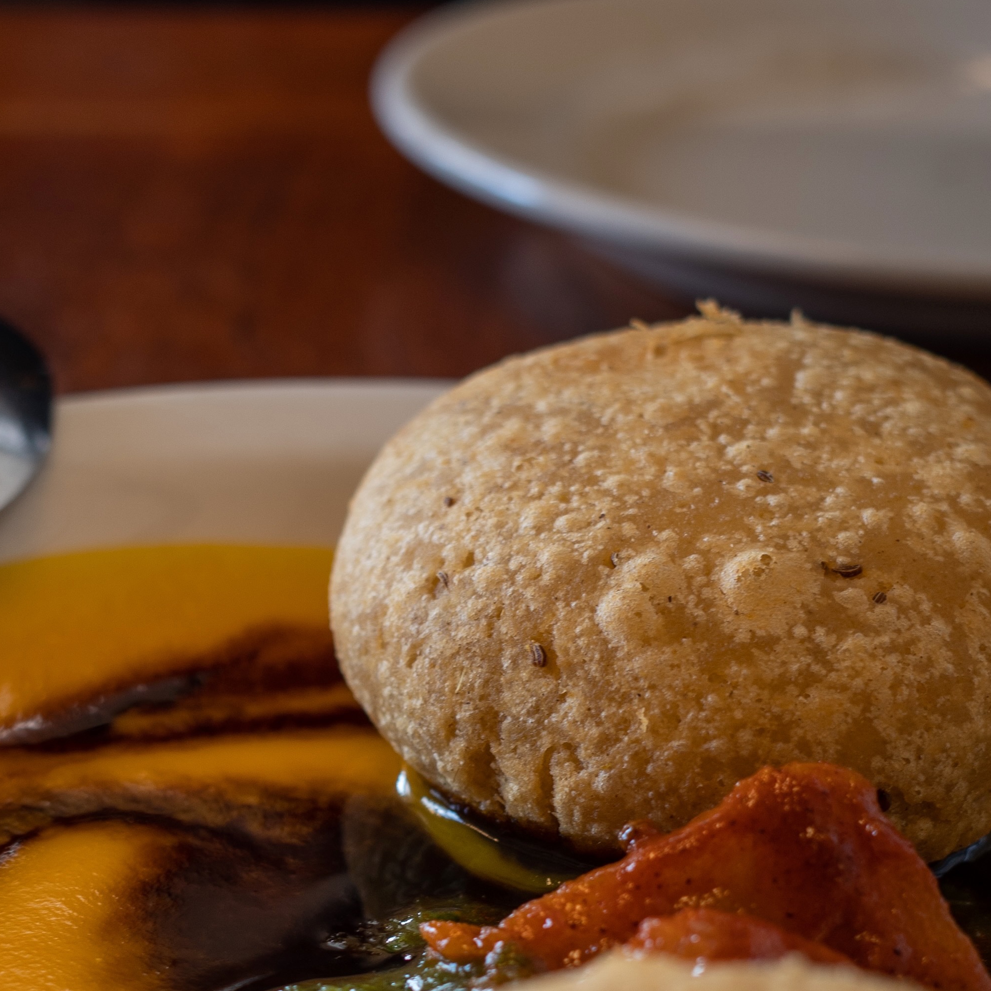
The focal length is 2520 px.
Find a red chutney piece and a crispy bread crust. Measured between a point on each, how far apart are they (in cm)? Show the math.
Red chutney piece: at (756, 892), depth ≈ 23.4 cm
Crispy bread crust: at (726, 577), depth ≈ 25.2 cm
Offset in the image plane ≈ 3.0 cm
Depth offset = 25.2 − 23.4 = 1.8 cm
Distance = √(offset in the image plane² + depth offset²) = √(3.0² + 1.8²) = 3.5 cm
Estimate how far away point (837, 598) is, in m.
0.251
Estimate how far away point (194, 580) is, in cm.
30.6
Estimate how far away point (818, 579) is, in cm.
25.2
